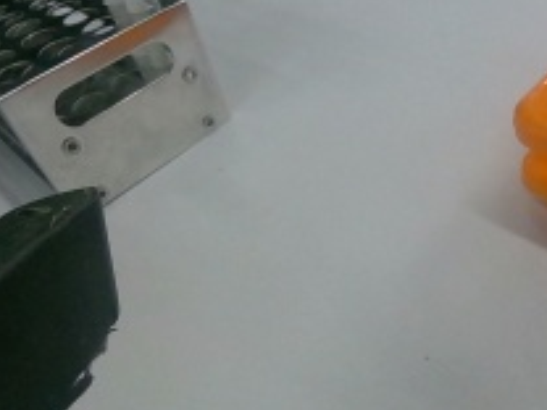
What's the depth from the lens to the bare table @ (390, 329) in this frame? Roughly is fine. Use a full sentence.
Along the camera's viewing axis, the bare table @ (390, 329) is 0.20 m out.
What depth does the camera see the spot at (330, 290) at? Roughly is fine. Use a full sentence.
Seen from the camera, the spot at (330, 290) lies at a depth of 0.23 m.
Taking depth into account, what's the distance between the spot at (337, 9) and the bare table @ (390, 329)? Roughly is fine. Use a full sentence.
distance from the spot at (337, 9) to the bare table @ (390, 329) is roughly 0.28 m
